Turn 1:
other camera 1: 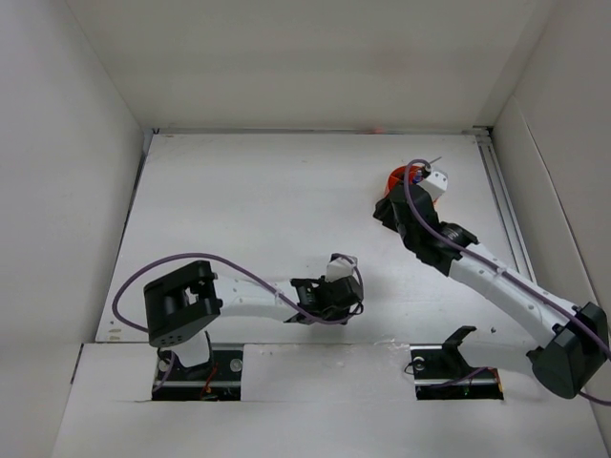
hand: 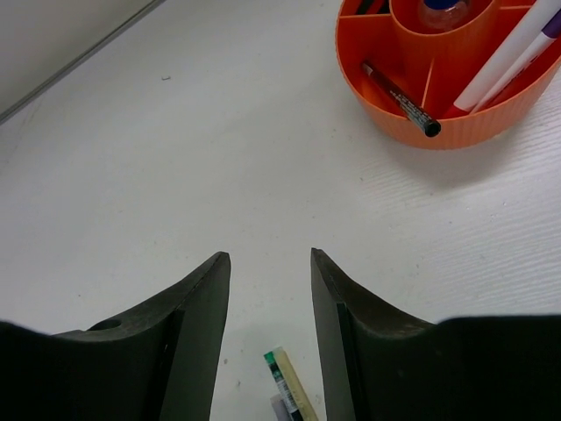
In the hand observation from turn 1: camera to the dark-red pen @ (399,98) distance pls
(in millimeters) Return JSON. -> {"result_mm": 232}
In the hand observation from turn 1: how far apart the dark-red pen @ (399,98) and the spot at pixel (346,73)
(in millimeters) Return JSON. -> {"result_mm": 47}
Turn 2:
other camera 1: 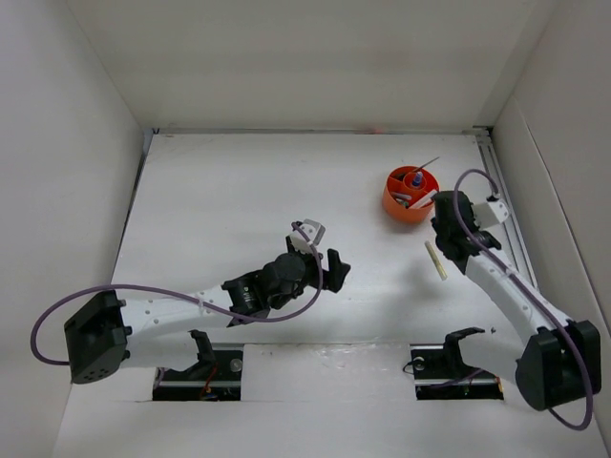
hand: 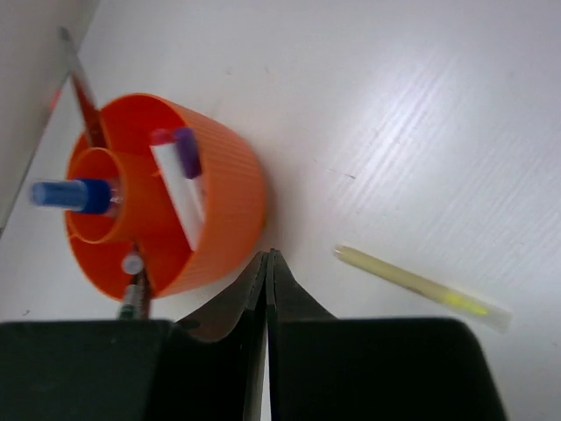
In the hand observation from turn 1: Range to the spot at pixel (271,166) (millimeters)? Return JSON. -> {"result_mm": 379}
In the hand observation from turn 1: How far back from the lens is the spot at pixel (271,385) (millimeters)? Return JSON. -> {"result_mm": 348}
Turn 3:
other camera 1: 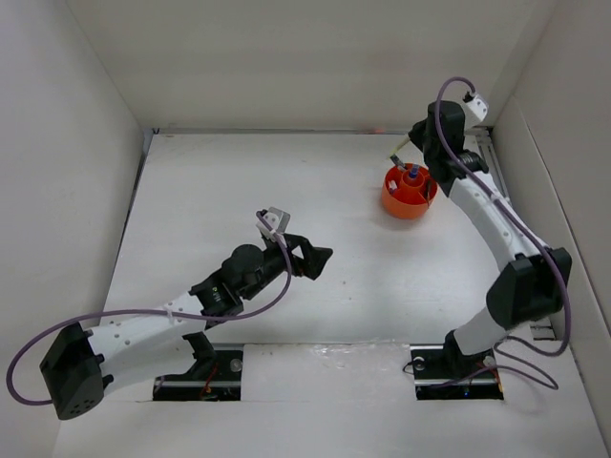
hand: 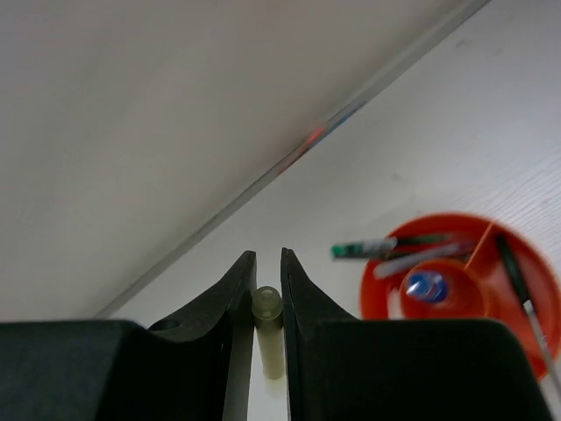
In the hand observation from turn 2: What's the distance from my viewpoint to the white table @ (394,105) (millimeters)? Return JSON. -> {"result_mm": 253}
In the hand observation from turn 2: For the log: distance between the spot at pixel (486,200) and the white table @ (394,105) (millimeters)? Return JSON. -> {"result_mm": 91}
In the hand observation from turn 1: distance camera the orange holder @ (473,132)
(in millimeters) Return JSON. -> {"result_mm": 235}
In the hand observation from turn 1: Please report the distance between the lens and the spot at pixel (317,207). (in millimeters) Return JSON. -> {"result_mm": 349}
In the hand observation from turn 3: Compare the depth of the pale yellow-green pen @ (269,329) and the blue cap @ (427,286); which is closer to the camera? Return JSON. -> {"result": "pale yellow-green pen"}
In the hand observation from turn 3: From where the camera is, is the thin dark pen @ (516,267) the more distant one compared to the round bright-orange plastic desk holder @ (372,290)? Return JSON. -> {"result": false}
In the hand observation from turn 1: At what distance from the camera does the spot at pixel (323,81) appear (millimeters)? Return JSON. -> {"result_mm": 363}
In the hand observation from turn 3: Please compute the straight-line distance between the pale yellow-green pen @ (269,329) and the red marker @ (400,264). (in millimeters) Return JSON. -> {"result_mm": 203}
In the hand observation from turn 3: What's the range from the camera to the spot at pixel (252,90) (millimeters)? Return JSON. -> {"result_mm": 427}
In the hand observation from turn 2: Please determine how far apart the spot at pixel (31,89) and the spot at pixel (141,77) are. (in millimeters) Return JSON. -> {"result_mm": 193}
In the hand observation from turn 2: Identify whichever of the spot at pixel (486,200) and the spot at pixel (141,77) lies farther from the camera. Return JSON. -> {"result": "spot at pixel (141,77)"}
